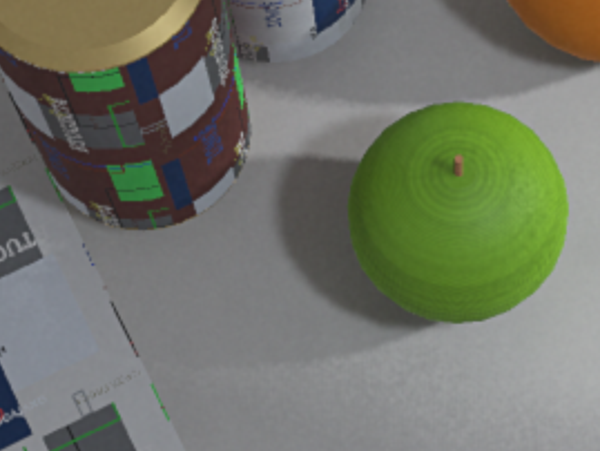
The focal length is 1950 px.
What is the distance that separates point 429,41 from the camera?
2.094 feet

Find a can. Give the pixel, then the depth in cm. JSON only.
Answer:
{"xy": [112, 36], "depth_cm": 50.9}

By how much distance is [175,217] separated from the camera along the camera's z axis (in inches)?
24.04

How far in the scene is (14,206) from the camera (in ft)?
2.056

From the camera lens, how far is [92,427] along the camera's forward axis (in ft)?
1.963

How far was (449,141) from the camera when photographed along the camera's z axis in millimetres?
559
